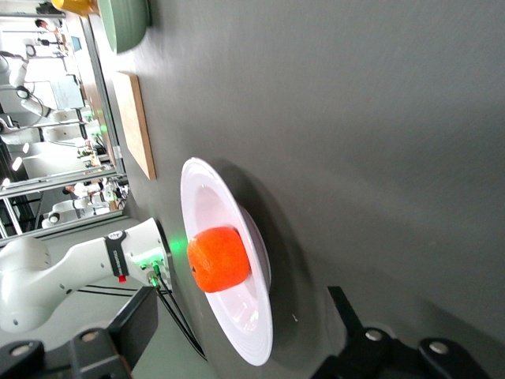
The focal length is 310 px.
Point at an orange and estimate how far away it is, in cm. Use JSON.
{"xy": [219, 266], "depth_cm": 28.8}
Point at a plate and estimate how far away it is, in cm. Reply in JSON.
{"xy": [241, 307], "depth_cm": 33.9}
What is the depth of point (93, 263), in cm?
78.7
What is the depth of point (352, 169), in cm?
16.9
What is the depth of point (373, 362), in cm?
9.1
